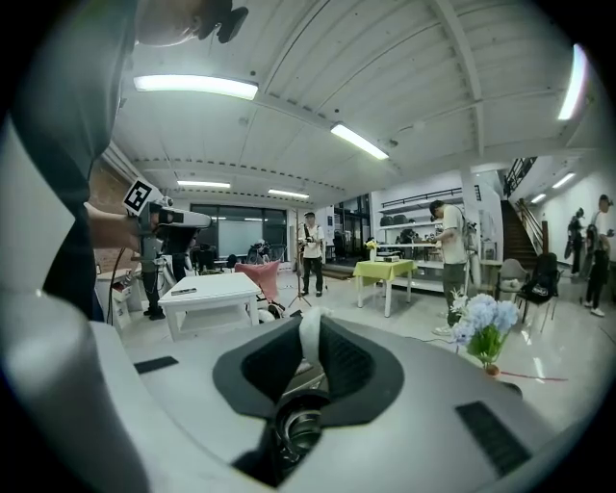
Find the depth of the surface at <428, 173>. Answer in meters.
2.631
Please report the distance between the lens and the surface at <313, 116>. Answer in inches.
61.8
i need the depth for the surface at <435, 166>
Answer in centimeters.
244.1
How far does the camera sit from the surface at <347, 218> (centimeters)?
581.1
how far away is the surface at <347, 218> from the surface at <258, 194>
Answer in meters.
3.574
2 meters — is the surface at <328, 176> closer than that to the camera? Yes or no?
no
